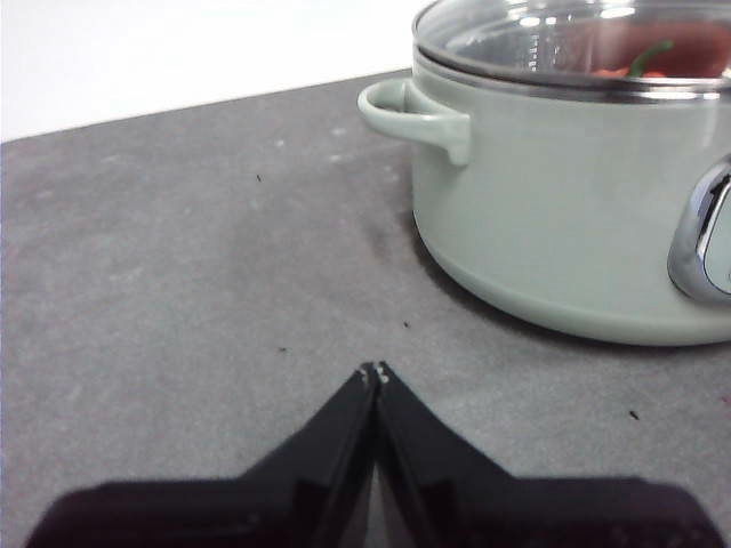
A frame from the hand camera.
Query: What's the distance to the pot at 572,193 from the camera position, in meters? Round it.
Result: approximately 0.21 meters
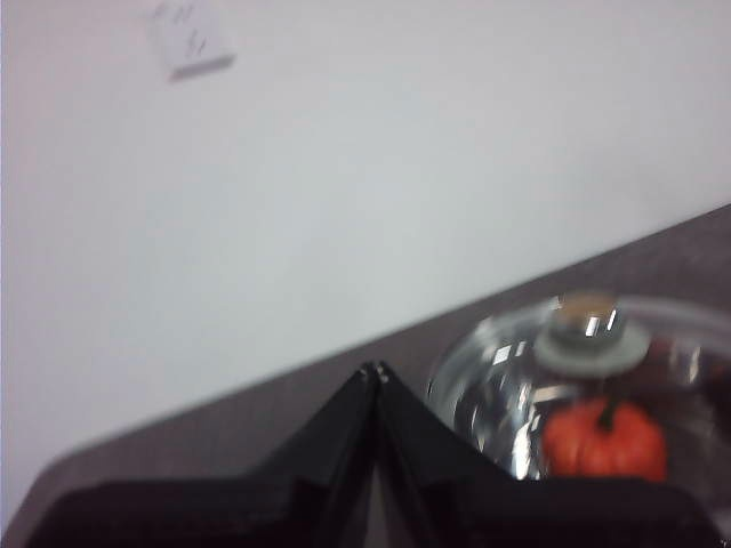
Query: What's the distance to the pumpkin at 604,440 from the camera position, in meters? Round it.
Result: approximately 0.35 meters
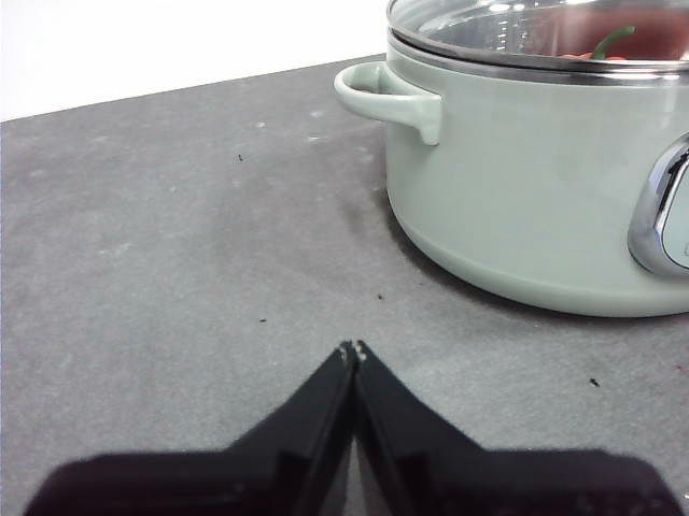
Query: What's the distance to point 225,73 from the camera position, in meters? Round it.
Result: approximately 0.71 meters
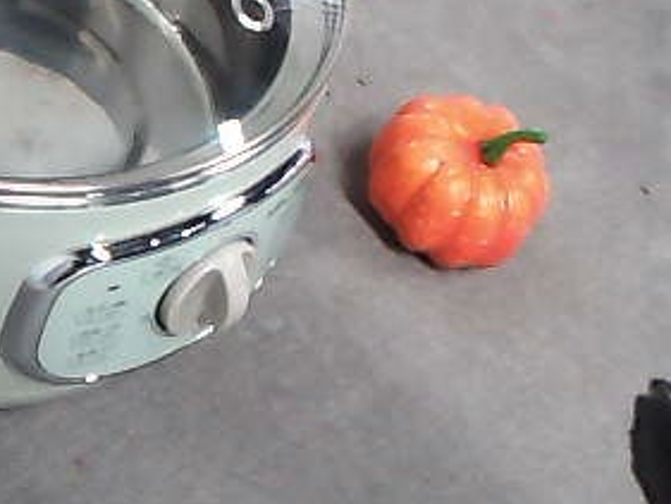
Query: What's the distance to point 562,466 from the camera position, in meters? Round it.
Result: approximately 0.47 meters
